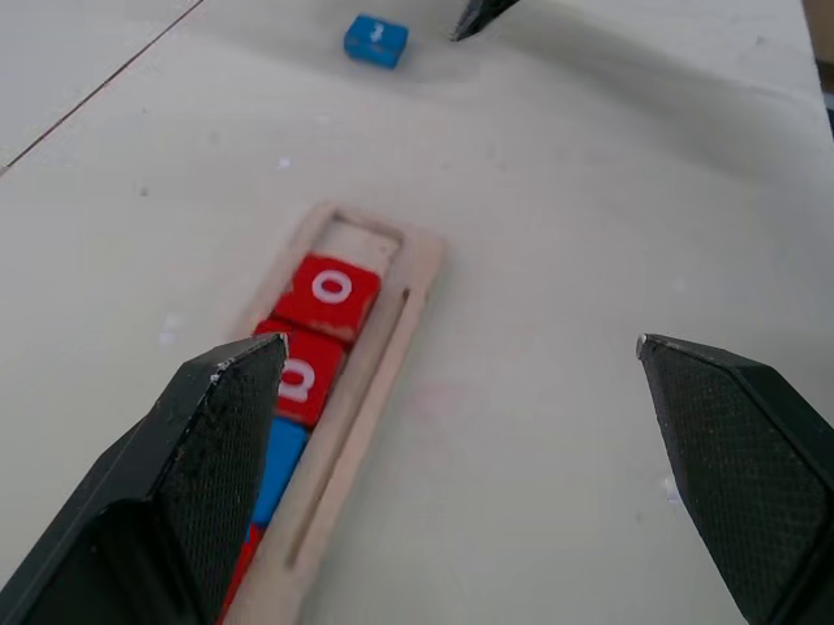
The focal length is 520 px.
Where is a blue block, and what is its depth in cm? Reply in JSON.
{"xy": [374, 39], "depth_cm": 28.0}
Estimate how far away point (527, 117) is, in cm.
28.2
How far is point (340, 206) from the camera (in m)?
0.226
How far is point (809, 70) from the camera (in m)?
0.360
